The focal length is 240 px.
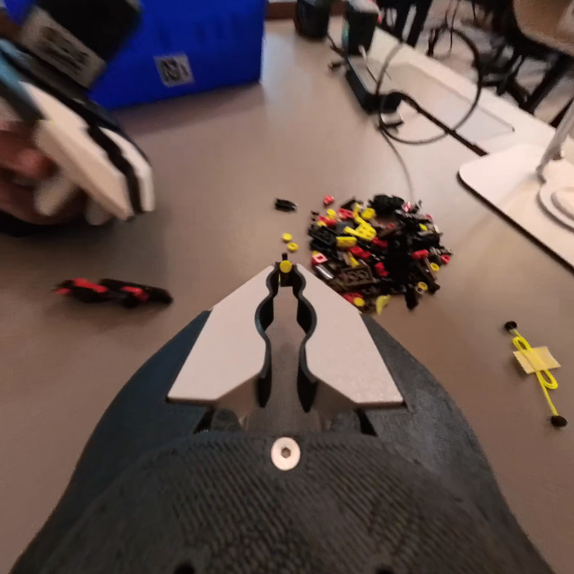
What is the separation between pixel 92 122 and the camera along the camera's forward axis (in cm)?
18.2

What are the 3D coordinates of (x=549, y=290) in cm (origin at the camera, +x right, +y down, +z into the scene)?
(23.7, 0.3, 21.8)

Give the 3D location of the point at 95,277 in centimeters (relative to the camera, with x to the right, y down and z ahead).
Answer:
(-15.6, -0.7, 19.6)

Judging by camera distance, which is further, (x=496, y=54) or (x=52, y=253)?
(x=496, y=54)

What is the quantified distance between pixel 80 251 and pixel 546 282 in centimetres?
41.8

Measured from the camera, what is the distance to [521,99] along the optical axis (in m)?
1.773

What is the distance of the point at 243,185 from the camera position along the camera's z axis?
265 mm

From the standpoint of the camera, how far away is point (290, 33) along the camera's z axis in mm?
515

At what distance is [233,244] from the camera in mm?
222

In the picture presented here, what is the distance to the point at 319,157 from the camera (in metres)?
0.299

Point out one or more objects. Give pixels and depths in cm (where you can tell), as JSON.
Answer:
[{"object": "desk", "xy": [217, 174], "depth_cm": 27.1}, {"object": "yellow cord", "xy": [542, 369]}, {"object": "yellow stud", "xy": [285, 267], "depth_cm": 13.8}, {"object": "black-and-red assembled chunk", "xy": [113, 292], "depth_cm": 17.2}]

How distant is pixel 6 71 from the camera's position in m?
0.137

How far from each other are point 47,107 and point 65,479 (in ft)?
0.685

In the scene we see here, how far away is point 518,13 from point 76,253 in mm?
423

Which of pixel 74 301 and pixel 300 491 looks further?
pixel 74 301

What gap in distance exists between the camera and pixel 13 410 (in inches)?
5.77

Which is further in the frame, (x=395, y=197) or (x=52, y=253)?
(x=395, y=197)

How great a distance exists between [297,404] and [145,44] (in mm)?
427
